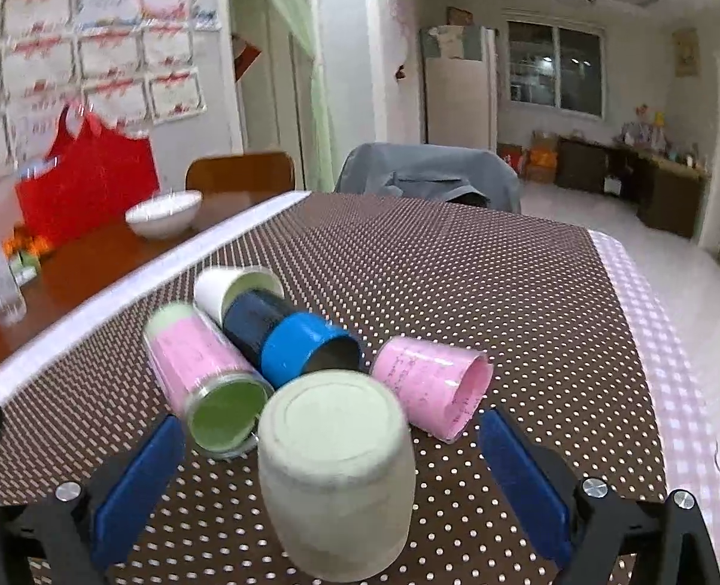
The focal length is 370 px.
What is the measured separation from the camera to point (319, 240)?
587mm

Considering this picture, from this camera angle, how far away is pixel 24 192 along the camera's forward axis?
59.3cm

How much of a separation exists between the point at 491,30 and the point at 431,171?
325.4cm

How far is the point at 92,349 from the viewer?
347mm

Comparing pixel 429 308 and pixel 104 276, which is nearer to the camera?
pixel 429 308

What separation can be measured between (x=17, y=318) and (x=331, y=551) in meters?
0.614

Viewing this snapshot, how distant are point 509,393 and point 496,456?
203mm

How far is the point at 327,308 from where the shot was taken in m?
0.404

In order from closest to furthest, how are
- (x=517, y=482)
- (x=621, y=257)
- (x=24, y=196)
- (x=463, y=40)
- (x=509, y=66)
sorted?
1. (x=517, y=482)
2. (x=621, y=257)
3. (x=24, y=196)
4. (x=463, y=40)
5. (x=509, y=66)

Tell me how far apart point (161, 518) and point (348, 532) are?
0.145 meters

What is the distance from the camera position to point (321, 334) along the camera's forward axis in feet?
0.870

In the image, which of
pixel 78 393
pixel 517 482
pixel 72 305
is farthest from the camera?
pixel 72 305

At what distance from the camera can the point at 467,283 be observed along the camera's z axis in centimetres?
44.5

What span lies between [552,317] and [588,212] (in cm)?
366.5

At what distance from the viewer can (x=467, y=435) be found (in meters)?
0.247

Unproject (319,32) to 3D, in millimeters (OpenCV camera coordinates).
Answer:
(-234, -1769, 2045)

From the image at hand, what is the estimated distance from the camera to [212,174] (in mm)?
1089

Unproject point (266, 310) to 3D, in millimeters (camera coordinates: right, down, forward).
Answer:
(-76, 14, 296)

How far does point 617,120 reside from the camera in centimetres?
364.5

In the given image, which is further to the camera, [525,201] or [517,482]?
[525,201]

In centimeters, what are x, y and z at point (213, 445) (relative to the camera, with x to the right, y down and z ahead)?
(-9.8, 10.4, 22.3)

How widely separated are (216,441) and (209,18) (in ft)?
5.687

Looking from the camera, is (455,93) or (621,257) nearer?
(621,257)
